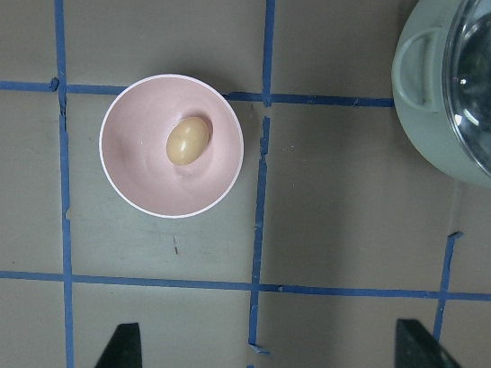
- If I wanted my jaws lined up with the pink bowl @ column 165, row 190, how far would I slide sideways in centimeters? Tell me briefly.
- About 9.2 cm to the left, I think.
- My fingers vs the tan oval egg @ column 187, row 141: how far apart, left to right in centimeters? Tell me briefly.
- About 6.5 cm to the left, I think.
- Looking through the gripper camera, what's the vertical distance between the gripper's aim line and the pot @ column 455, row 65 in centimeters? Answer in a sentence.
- Jog 13.5 cm up.
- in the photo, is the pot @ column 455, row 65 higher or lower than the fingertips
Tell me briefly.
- In the photo, the pot @ column 455, row 65 appears higher than the fingertips.
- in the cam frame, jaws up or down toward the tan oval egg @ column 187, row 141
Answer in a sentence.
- I'd say up.
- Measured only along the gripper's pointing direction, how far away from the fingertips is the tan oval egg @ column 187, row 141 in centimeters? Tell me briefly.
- Around 30.9 cm forward.
